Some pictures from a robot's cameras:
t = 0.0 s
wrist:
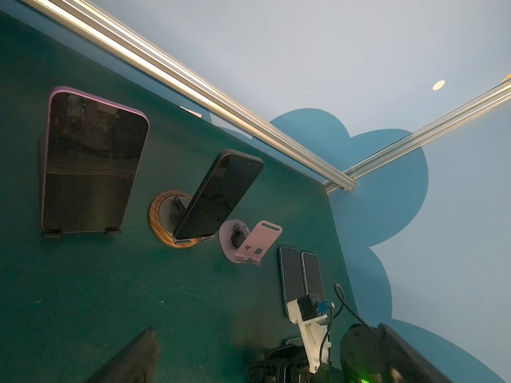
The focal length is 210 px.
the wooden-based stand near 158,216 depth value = 13 inches
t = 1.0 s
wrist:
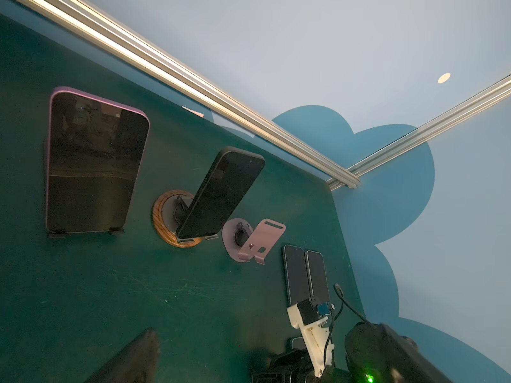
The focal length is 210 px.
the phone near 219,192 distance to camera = 11 inches
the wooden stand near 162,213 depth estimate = 13 inches
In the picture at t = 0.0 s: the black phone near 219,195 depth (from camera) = 11 inches
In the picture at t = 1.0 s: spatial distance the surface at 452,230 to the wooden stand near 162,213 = 29 inches
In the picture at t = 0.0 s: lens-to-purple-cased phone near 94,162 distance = 8 inches
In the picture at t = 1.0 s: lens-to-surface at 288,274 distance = 18 inches
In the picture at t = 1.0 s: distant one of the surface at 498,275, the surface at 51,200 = The surface at 498,275
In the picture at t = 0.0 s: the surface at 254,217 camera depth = 19 inches
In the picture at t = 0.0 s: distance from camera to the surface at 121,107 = 8 inches
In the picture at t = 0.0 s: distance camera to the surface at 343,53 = 17 inches
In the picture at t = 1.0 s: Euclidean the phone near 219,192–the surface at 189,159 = 7 inches
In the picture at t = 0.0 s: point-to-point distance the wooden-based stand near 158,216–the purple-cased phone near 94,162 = 5 inches
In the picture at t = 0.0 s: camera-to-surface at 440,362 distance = 20 inches
